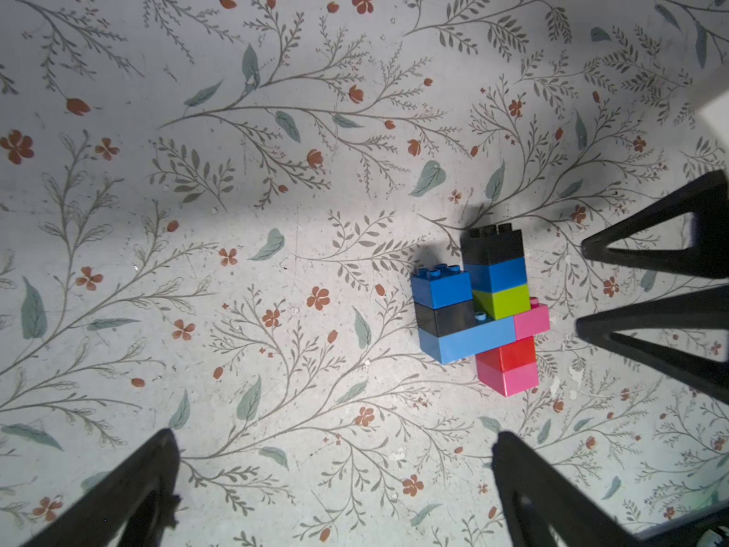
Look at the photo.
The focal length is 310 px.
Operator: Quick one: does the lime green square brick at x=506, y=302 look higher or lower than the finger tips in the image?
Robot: Higher.
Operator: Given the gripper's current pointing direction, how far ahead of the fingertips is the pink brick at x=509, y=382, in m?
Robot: 0.110 m.
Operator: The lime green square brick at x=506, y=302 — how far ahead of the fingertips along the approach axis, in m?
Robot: 0.132 m.
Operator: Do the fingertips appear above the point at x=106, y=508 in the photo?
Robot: Yes.
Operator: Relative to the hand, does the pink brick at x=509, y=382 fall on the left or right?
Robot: Right.
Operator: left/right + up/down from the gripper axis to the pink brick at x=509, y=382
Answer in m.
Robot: Right 0.125 m and down 0.086 m.
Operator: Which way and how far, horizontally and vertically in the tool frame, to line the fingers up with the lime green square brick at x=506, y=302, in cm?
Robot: Right 12.0 cm and down 3.3 cm.
